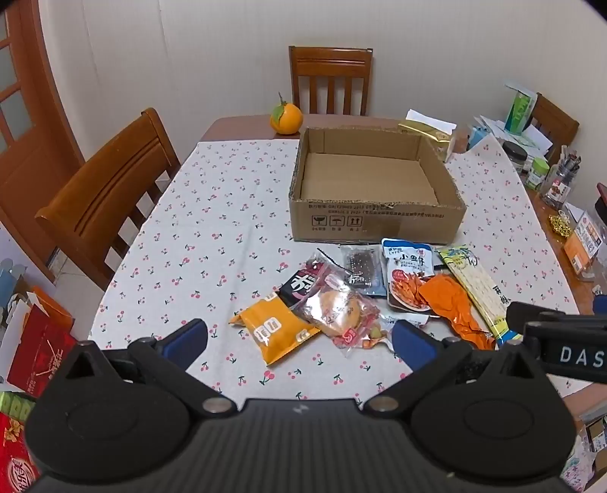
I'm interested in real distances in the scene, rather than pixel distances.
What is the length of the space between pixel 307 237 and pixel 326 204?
0.066 meters

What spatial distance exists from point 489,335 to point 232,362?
324mm

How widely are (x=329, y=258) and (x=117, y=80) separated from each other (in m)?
1.658

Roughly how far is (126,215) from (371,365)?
526 mm

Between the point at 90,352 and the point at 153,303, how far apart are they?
306 mm

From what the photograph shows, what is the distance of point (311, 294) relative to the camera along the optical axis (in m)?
0.318

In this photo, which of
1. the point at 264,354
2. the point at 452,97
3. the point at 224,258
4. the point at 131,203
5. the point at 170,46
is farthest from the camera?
the point at 452,97

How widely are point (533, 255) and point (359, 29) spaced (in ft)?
3.879

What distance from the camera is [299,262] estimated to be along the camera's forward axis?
0.386 metres

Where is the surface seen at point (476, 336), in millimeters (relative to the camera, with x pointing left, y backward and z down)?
(-211, -280, 98)

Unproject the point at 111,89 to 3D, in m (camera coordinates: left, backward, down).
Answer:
(1.105, -1.162, -0.972)

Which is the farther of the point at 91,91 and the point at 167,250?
the point at 91,91

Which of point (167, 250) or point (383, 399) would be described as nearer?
point (383, 399)

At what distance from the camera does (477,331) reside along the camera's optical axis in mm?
281

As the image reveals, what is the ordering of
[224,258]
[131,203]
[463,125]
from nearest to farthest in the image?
1. [224,258]
2. [131,203]
3. [463,125]

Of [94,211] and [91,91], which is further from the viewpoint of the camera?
[91,91]

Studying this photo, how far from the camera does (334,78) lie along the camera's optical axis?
112.7 centimetres

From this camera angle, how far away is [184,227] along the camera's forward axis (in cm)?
43.9

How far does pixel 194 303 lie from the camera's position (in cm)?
34.6

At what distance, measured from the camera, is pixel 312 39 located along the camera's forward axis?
1.016 m

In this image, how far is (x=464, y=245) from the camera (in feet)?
1.301

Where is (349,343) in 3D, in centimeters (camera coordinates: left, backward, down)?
(-5.4, -29.4, 9.6)

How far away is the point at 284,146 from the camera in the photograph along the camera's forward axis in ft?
1.967
